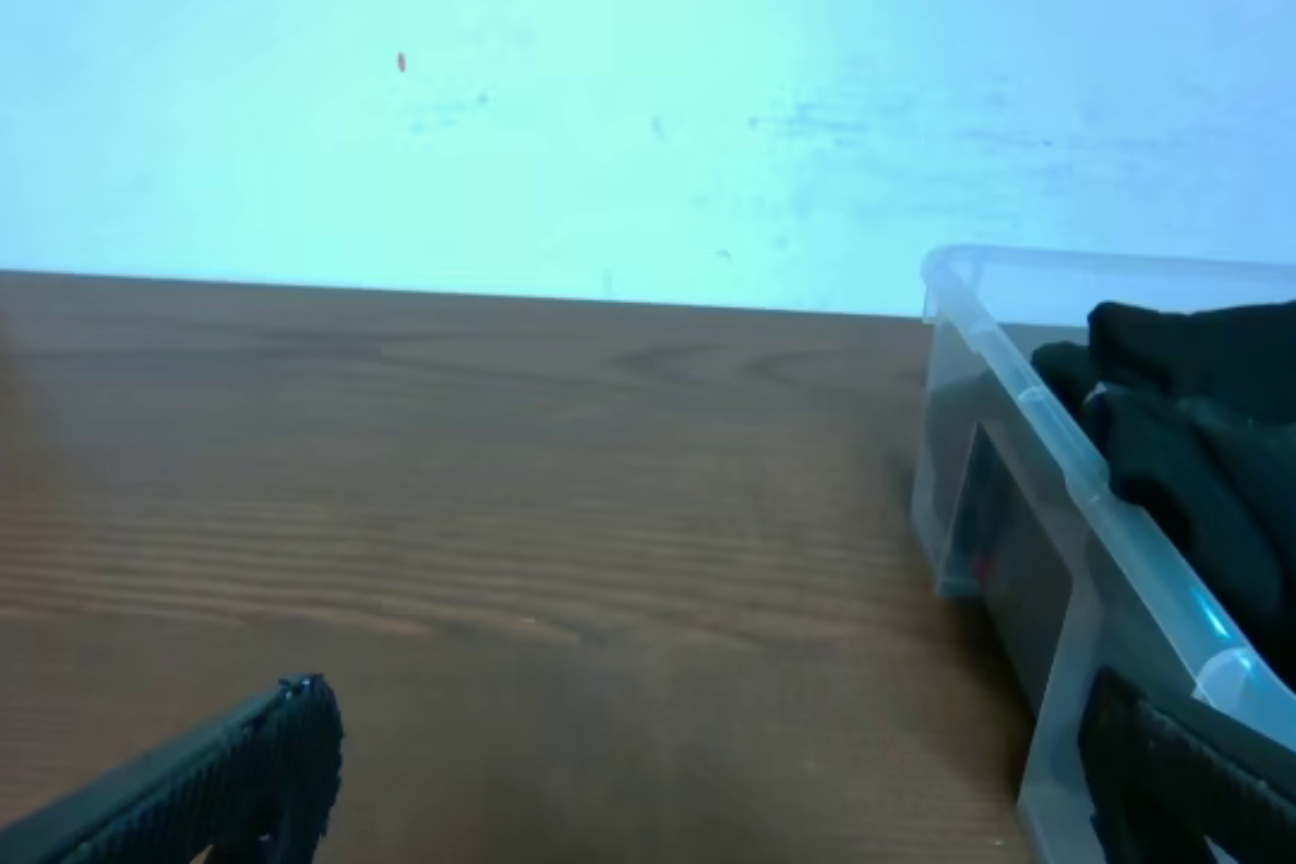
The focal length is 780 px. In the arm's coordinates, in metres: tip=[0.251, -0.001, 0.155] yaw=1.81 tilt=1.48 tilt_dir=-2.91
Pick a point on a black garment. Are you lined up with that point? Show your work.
Black garment: pixel (1268, 418)
Going straight down, the gripper lands: below the picture
Error right in the picture ≈ 0.177 m
Error up in the picture ≈ 0.138 m
Picture right, in the arm's axes = (cos(yaw), sin(yaw)) = (cos(1.81), sin(1.81)) = (-0.237, 0.972)
Picture up, in the arm's axes = (-sin(yaw), cos(yaw)) = (-0.972, -0.237)
Move = error right × picture right + error up × picture up = 0.177 × (-0.237, 0.972) + 0.138 × (-0.972, -0.237) = (-0.176, 0.139) m
New position = tip + move = (0.251, -0.001) + (-0.176, 0.139) = (0.075, 0.138) m
Length of the move = √((-0.176)² + 0.139²) = 0.224 m
Lined up (within 0.02 m)? 0.224 ≥ 0.02, so no
